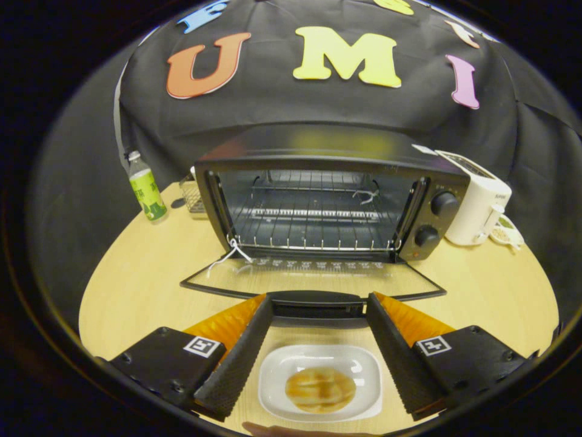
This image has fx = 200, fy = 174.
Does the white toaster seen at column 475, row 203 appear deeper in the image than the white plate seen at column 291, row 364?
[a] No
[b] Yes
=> b
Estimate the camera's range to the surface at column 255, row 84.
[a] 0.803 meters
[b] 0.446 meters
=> b
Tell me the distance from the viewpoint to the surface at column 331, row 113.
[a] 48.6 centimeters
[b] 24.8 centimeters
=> a
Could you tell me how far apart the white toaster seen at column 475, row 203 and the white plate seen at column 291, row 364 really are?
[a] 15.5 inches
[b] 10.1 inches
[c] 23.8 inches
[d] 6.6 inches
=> a
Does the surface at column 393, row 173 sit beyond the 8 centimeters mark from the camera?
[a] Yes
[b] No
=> a
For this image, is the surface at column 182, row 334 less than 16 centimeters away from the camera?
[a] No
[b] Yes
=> b
